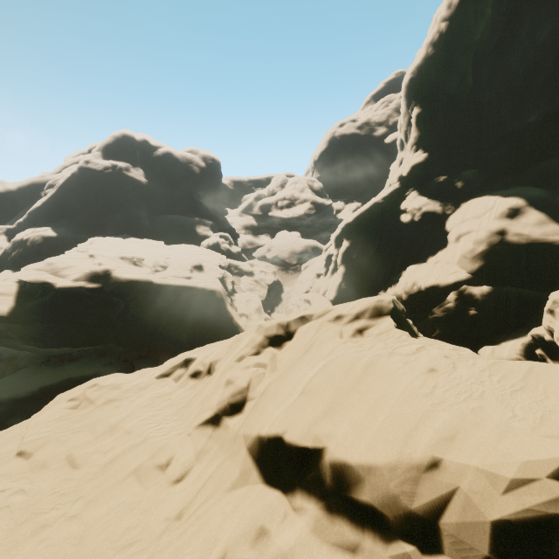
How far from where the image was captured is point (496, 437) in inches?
209

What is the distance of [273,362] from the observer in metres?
10.9

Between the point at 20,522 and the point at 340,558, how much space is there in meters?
8.84

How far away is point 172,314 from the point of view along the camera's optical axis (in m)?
36.3

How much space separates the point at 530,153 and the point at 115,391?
43310 mm

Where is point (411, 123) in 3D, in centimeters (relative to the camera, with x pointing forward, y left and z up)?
(3731, -1767, 2081)

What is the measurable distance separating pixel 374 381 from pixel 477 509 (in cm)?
313

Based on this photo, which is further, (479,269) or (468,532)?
(479,269)

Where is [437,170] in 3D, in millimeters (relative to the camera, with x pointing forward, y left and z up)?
(34969, -19725, 13605)

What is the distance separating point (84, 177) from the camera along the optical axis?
205 ft

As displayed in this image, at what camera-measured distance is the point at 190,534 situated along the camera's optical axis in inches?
281

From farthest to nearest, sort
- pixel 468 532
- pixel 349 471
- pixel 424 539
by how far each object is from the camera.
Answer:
1. pixel 349 471
2. pixel 424 539
3. pixel 468 532

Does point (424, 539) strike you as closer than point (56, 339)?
Yes

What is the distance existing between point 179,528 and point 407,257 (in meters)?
33.7

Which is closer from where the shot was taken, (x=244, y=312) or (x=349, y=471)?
(x=349, y=471)

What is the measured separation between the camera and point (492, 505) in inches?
186

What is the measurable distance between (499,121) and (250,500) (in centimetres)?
4390

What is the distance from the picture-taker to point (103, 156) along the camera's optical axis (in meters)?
68.1

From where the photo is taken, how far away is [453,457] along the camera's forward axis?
536 cm

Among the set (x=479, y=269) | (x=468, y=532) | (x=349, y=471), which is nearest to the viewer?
(x=468, y=532)

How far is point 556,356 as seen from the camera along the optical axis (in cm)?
1844

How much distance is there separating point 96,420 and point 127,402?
1.18 meters

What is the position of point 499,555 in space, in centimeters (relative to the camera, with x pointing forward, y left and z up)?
(448, -352, -442)
